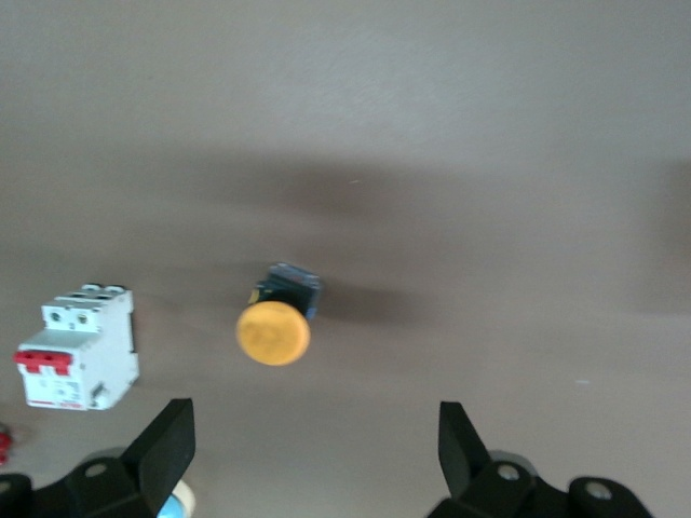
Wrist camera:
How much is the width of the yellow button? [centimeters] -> 4.1
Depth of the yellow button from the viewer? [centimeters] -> 23.1
